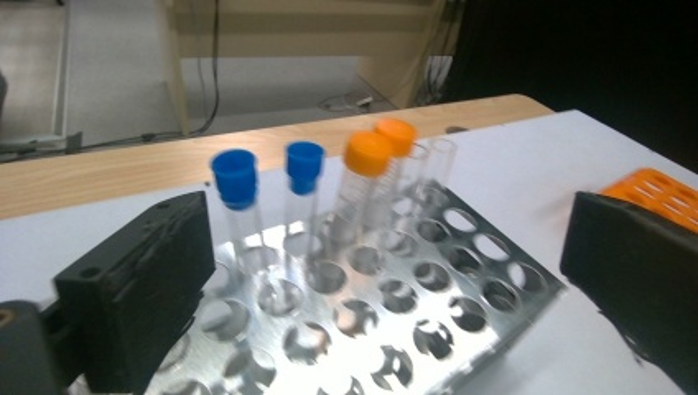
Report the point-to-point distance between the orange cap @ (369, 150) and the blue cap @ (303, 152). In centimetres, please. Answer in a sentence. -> They're about 2.7 centimetres apart.
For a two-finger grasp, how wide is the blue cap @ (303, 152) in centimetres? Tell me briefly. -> Close to 1.4 centimetres.
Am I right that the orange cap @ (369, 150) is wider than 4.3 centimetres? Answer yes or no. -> No
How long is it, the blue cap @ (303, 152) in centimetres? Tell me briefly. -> 2.2 centimetres, roughly.
